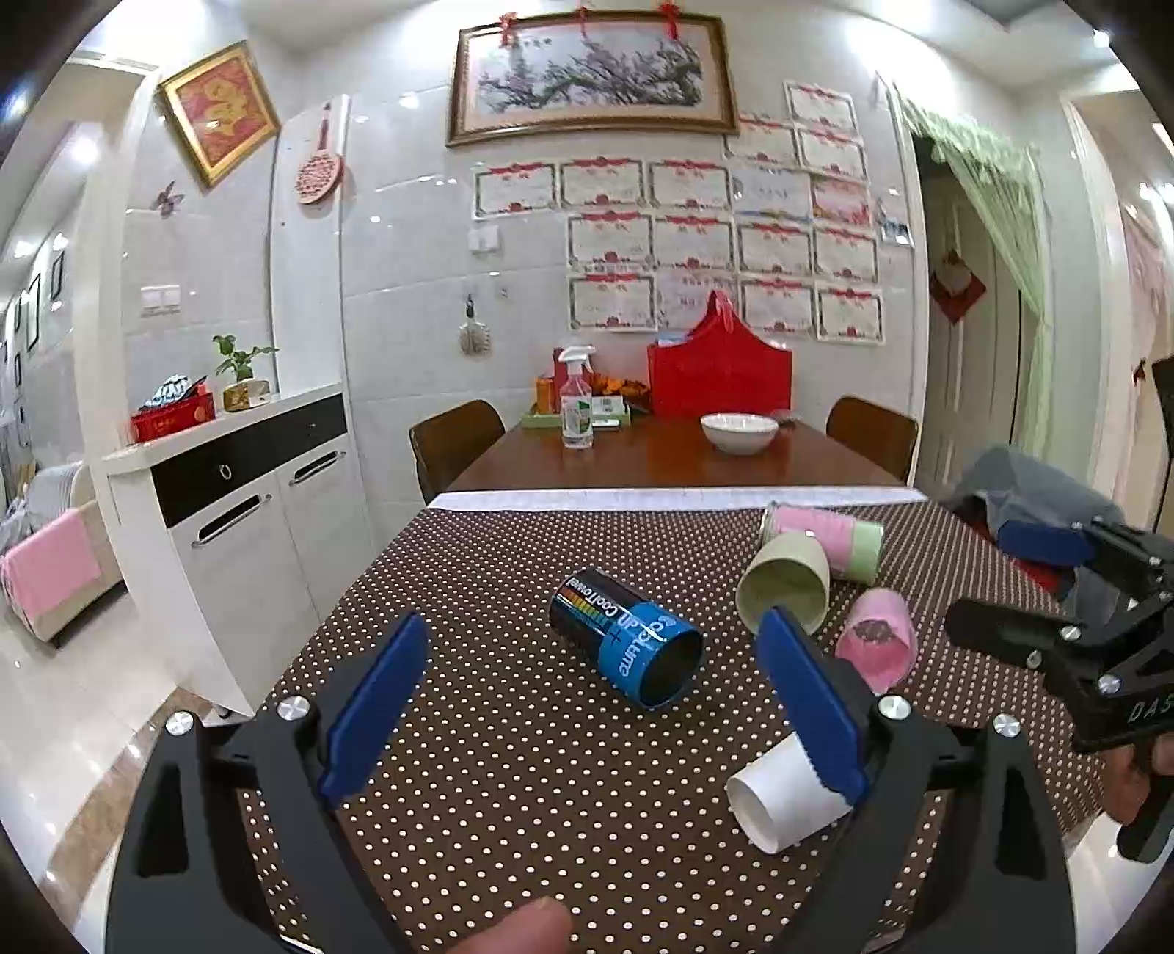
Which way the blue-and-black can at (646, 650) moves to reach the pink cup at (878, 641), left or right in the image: right.
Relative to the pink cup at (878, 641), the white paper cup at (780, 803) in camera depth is closer.
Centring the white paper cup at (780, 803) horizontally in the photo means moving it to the left.
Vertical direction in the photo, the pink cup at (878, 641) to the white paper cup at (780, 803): down.
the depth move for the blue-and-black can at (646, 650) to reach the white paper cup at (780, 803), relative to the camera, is closer
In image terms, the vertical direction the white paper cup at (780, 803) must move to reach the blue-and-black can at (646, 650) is up.
